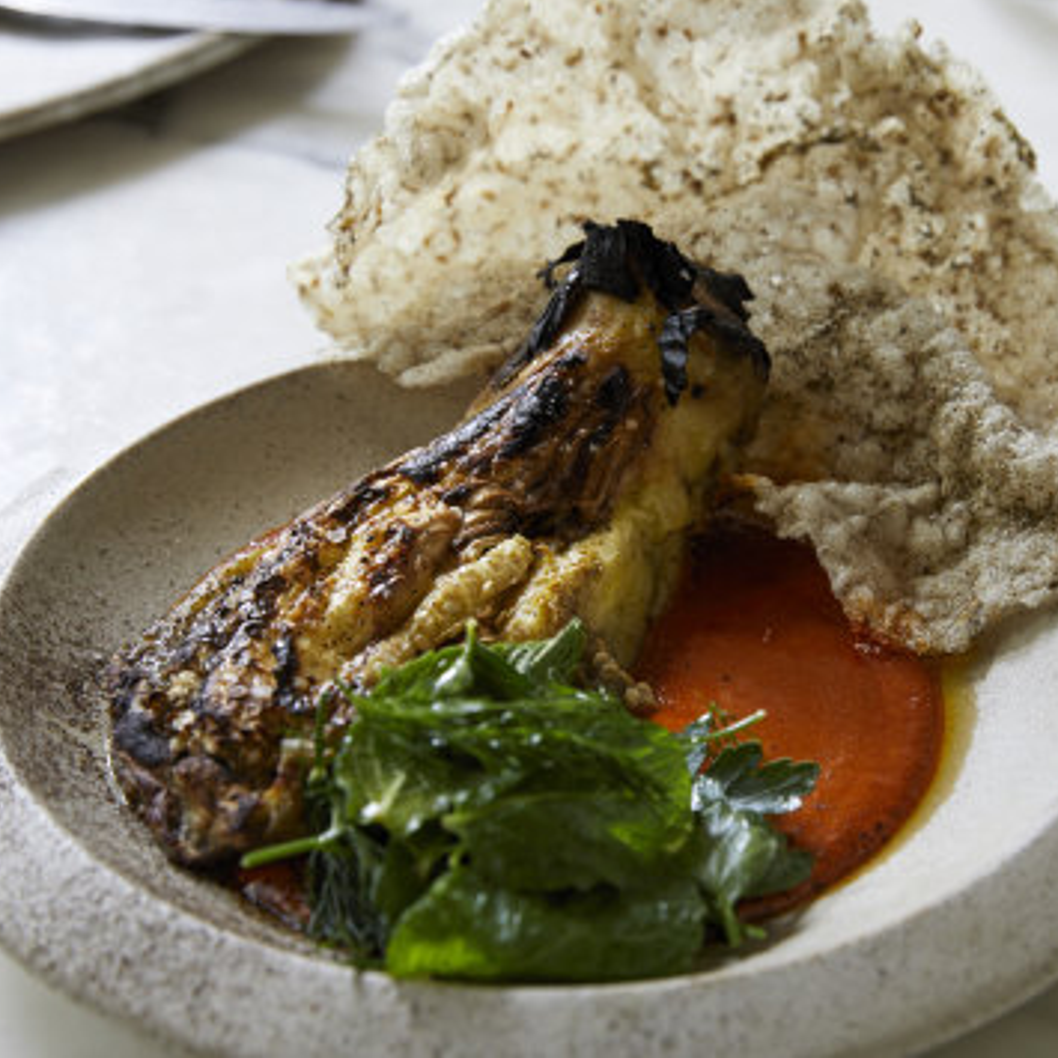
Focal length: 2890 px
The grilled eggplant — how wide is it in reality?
2.2 inches
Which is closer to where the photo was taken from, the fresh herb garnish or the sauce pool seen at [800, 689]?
The fresh herb garnish
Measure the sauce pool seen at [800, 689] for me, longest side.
4.8 inches
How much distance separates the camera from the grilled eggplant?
18.6 inches
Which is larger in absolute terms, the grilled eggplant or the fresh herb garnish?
The grilled eggplant
